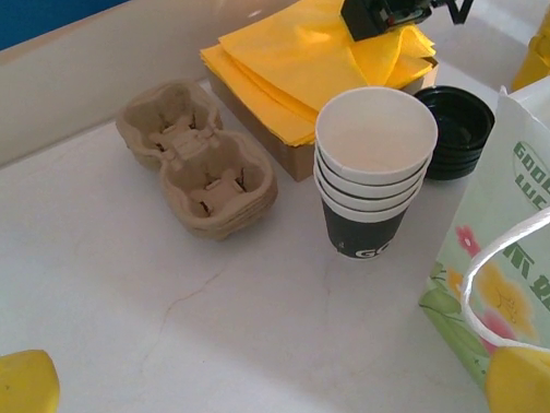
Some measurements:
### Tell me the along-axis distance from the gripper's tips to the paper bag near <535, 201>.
0.106 metres more.

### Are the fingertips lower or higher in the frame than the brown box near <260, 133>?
In the frame, the fingertips appear lower than the brown box near <260, 133>.

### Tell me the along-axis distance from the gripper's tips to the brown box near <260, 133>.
0.417 metres more.

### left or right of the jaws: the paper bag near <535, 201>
That's right.

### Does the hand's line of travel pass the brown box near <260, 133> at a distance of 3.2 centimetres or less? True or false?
False.

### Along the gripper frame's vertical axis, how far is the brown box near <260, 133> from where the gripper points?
It's 0.062 metres down in the gripper's frame.

